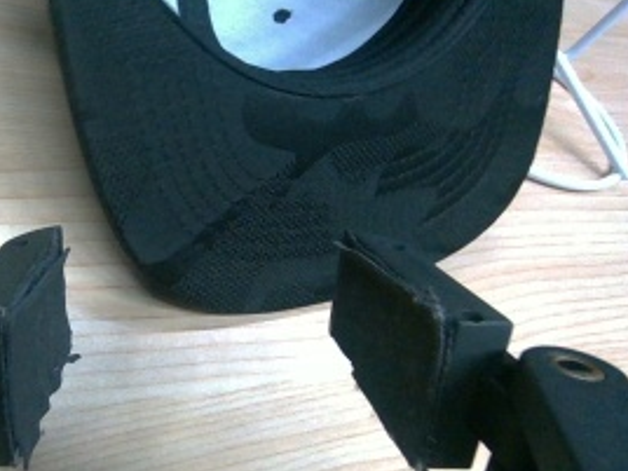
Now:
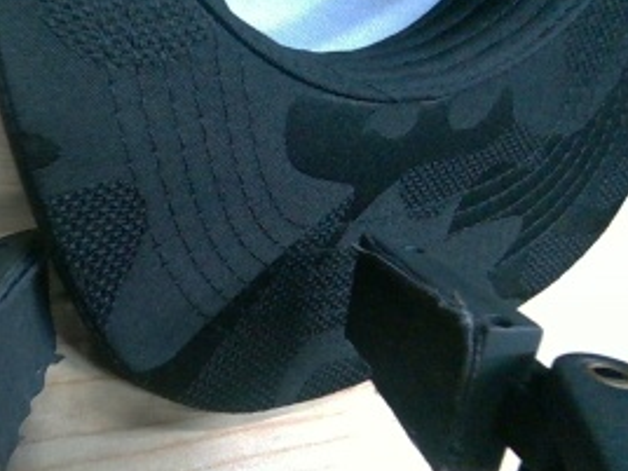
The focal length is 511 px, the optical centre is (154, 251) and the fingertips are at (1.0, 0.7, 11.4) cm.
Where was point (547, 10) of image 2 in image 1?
[437, 39]
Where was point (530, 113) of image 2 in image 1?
[431, 110]
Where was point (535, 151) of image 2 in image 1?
[439, 138]
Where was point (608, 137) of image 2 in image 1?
[500, 131]
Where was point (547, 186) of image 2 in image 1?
[454, 165]
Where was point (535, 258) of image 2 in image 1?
[453, 222]
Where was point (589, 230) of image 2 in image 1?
[495, 203]
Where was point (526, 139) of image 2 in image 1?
[430, 129]
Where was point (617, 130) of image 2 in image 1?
[508, 126]
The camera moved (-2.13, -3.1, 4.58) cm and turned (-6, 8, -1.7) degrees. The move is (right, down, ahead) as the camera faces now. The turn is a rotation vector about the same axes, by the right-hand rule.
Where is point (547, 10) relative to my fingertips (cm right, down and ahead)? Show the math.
Match in image 1: (437, 39)
Lens distortion: small
Corrected for the turn = (437, 39) rotated by (6, -8, 1.7) degrees = (367, -3)
Parallax in x = 367 - 547 = -180 px
Pixels from centre = 367 - 154 = 213 px
Depth = (focal length × move right - pixels from centre × move ahead) / parallax = (511 × (-2.13) - 213 × 4.58) / (-180) = (-1088.43 - 975.54) / (-180) = -2063.97 / (-180) = 11.5 cm
Right of the camera = (x - centre x) × depth / focal length = (547 - 154) × 11.5 / 511 = 8.8 cm
Down from the camera = (y - centre y) × depth / focal length = (10 - 251) × 11.5 / 511 = -5.4 cm
From the fingertips = (right, down, depth) - fingertips = (8.8, -5.4, 11.5) - (1.0, 0.7, 11.4) = (7.8, -6.1, 0.1) cm
Is that point where the fingertips would close? no
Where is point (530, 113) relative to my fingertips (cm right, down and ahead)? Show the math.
Match in image 1: (431, 110)
Lens distortion: small
Corrected for the turn = (431, 110) rotated by (6, -8, 1.7) degrees = (357, 69)
Parallax in x = 357 - 530 = -173 px
Pixels from centre = 357 - 154 = 203 px
Depth = (focal length × move right - pixels from centre × move ahead) / parallax = (511 × (-2.13) - 203 × 4.58) / (-173) = (-1088.43 - 929.74) / (-173) = -2018.17 / (-173) = 11.7 cm
Right of the camera = (x - centre x) × depth / focal length = (530 - 154) × 11.7 / 511 = 8.6 cm
Down from the camera = (y - centre y) × depth / focal length = (113 - 251) × 11.7 / 511 = -3.2 cm
From the fingertips = (right, down, depth) - fingertips = (8.6, -3.2, 11.7) - (1.0, 0.7, 11.4) = (7.6, -3.9, 0.3) cm
Is that point where the fingertips would close? no
